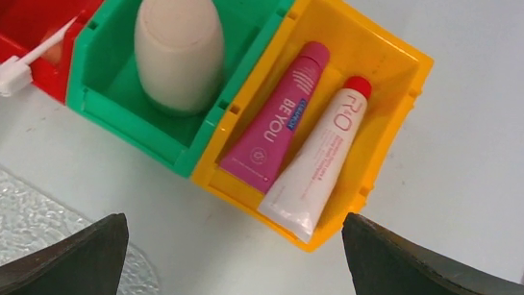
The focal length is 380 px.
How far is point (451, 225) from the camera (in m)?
0.36
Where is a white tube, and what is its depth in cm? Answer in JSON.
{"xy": [295, 201], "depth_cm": 29.5}
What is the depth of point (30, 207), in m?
0.33
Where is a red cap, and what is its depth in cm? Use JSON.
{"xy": [355, 83], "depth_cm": 34.0}
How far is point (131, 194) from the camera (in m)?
0.34
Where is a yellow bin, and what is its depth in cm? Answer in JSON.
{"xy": [365, 51], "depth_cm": 31.6}
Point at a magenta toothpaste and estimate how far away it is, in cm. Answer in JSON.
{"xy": [255, 158], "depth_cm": 30.3}
